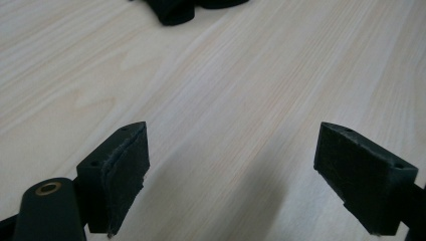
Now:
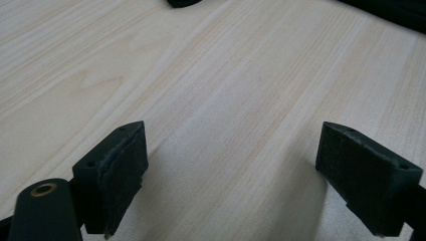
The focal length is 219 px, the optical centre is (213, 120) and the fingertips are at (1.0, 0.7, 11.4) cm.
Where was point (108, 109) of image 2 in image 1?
[101, 132]
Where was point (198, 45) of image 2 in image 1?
[188, 67]
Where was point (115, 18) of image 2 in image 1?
[105, 34]
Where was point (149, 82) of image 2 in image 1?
[141, 104]
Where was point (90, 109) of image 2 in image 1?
[84, 131]
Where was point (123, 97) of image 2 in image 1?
[115, 120]
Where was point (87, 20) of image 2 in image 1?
[78, 35]
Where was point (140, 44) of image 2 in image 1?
[131, 64]
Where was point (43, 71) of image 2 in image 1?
[34, 89]
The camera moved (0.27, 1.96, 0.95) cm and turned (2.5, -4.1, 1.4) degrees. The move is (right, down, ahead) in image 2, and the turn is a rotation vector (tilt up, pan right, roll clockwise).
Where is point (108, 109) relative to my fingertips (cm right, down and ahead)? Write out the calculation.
Same point in image 1: (101, 132)
Lens distortion: small
With the camera's turn undone = (101, 132) rotated by (-2.5, 4.1, -1.4) degrees = (120, 144)
Shift in y = 144 - 109 = 35 px
Pixels from centre = 144 - 120 = 24 px
Depth = (focal length · move down - pixels from centre · move ahead) / shift = (219 · 1.96 - 24 · 0.95) / 35 = (429.24 - 22.8) / 35 = 406.44 / 35 = 11.6 cm
Right of the camera = (x - centre x) · depth / focal length = (108 - 213) · 11.6 / 219 = -5.6 cm
Down from the camera = (y - centre y) · depth / focal length = (109 - 120) · 11.6 / 219 = -0.6 cm
Offset = (right, down, depth) - fingertips = (-5.6, -0.6, 11.6) - (1.0, 0.7, 11.4) = (-6.6, -1.3, 0.2) cm
Would closing now pinch that exact spot? no
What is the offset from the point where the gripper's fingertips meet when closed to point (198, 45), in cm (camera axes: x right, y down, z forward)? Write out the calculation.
Same point in image 1: (188, 67)
Lens distortion: small
With the camera's turn undone = (188, 67) rotated by (-2.5, 4.1, -1.4) degrees = (203, 78)
Shift in y = 78 - 45 = 33 px
Pixels from centre = 78 - 120 = -42 px
Depth = (focal length · move down - pixels from centre · move ahead) / shift = (219 · 1.96 - (-42) · 0.95) / 33 = (429.24 - (-39.9)) / 33 = 469.14 / 33 = 14.2 cm
Right of the camera = (x - centre x) · depth / focal length = (198 - 213) · 14.2 / 219 = -1.0 cm
Down from the camera = (y - centre y) · depth / focal length = (45 - 120) · 14.2 / 219 = -4.9 cm
Offset = (right, down, depth) - fingertips = (-1.0, -4.9, 14.2) - (1.0, 0.7, 11.4) = (-2.0, -5.6, 2.8) cm
Would closing now pinch that exact spot? no
